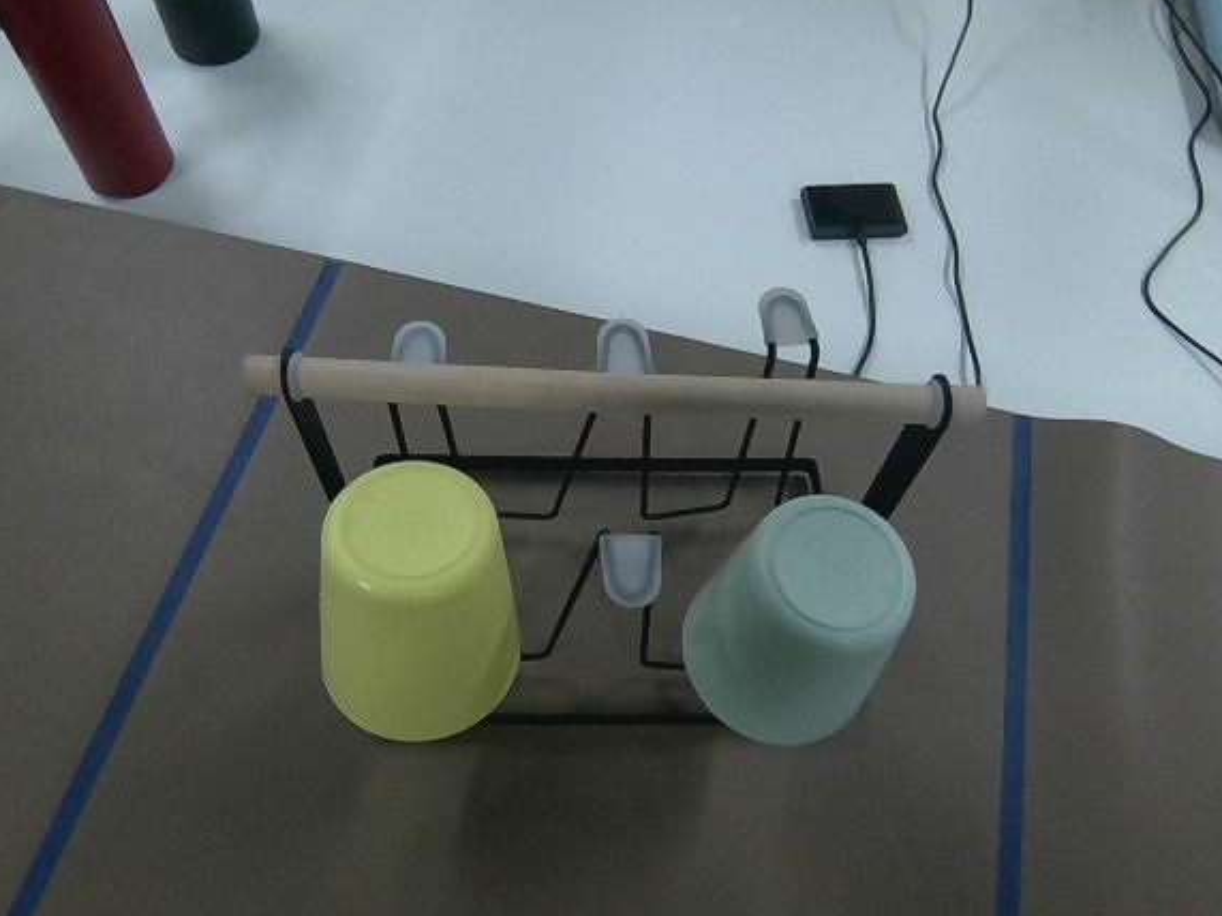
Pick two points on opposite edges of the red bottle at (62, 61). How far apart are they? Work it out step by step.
Real span ≈ 6.2 cm
Edge pixels: (32, 79), (118, 31)
Span in the image = √((118 − 32)² + (79 − 31)²) = 98 px
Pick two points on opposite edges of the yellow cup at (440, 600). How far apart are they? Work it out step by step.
Real span ≈ 6.5 cm
Edge pixels: (322, 600), (512, 600)
Span in the image = 512 − 322 = 190 px
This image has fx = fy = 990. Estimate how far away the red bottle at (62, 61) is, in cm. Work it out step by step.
Depth = focal length × real span ÷ span in the image = 990 × 6.2 ÷ 98 = 62.6 cm
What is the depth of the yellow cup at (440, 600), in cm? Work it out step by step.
Depth = focal length × real span ÷ span in the image = 990 × 6.5 ÷ 190 = 33.9 cm
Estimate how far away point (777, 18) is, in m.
0.866
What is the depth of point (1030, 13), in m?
0.888
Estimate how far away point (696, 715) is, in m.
0.460
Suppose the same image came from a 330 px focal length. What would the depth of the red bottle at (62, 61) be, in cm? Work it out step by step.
Depth = focal length × real span ÷ span in the image = 330 × 6.2 ÷ 98 = 20.9 cm
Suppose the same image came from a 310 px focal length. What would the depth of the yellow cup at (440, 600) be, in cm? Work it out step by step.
Depth = focal length × real span ÷ span in the image = 310 × 6.5 ÷ 190 = 10.6 cm
